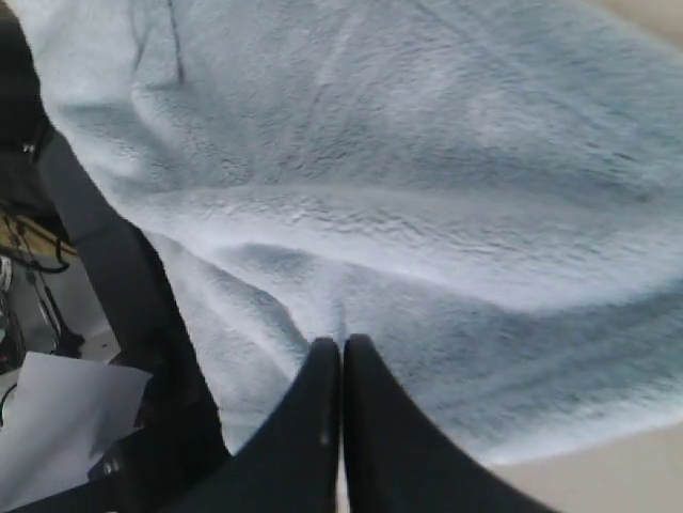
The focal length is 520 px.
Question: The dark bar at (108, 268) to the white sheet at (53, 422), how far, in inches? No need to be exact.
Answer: ~6 in

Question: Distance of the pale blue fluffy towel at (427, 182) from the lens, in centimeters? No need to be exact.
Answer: Roughly 16 cm from the viewpoint.

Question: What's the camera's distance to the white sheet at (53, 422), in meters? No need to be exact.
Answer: 0.32 m, roughly.

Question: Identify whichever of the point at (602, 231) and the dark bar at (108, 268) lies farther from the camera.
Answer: The dark bar at (108, 268), I'd say.

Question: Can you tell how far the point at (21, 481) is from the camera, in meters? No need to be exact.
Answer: Depth: 0.30 m.

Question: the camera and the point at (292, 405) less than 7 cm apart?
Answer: Nope.

